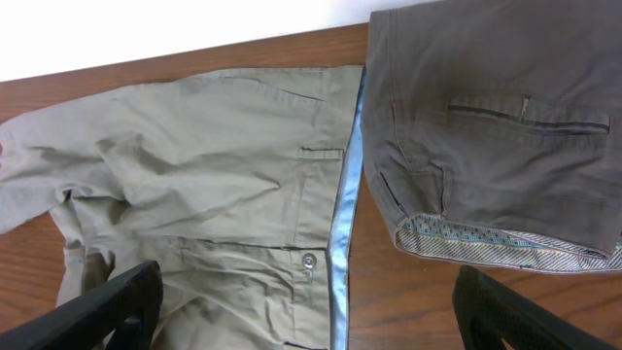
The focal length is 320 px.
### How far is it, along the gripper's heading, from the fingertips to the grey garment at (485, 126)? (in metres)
Something like 0.197 m.

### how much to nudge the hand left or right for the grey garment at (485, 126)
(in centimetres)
15.5 cm right to line up with the grey garment at (485, 126).

